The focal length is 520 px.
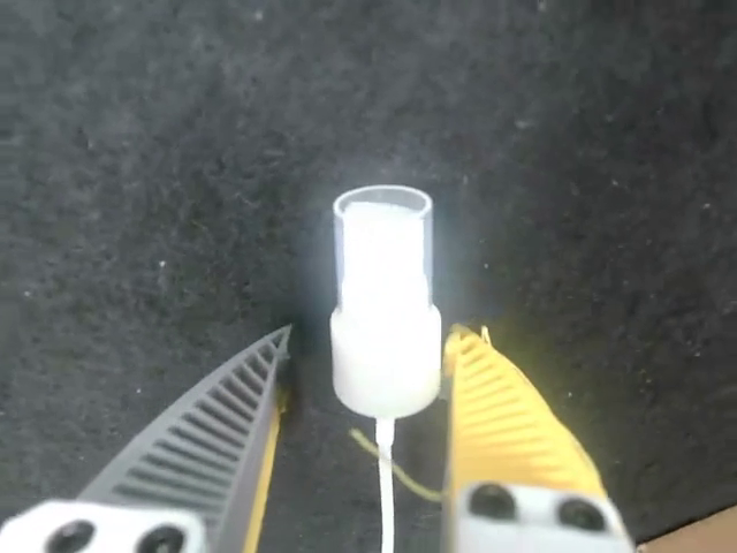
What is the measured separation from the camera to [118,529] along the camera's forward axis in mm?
71

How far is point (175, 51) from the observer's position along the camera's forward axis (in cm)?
8.5

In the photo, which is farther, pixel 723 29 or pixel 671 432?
pixel 671 432

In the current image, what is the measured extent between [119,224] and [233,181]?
0.025 metres

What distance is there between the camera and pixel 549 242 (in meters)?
0.106

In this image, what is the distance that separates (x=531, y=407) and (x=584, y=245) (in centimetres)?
3.4

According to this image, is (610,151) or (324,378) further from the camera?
(324,378)

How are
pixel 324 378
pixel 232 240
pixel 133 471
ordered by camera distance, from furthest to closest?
pixel 324 378 > pixel 232 240 > pixel 133 471

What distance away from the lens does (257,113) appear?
0.091m

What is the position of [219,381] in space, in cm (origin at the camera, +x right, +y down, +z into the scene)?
(-2.7, 2.2, 10.3)

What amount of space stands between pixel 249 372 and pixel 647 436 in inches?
4.14

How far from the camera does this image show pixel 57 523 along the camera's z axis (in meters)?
0.071

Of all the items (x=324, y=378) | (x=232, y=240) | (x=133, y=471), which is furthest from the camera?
(x=324, y=378)

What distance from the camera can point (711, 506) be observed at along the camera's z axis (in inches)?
6.07

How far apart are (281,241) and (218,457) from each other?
4.1cm

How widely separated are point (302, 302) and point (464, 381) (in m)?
0.037

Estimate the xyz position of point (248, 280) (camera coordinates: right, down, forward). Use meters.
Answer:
(-0.022, 0.002, 0.109)

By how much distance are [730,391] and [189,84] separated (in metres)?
0.140

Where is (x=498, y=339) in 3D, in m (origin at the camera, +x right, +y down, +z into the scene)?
(0.033, 0.016, 0.119)

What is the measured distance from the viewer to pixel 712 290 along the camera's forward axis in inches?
4.44

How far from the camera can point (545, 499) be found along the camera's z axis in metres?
0.077

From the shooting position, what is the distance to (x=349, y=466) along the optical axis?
0.468 ft

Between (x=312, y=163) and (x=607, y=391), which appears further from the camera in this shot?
(x=607, y=391)
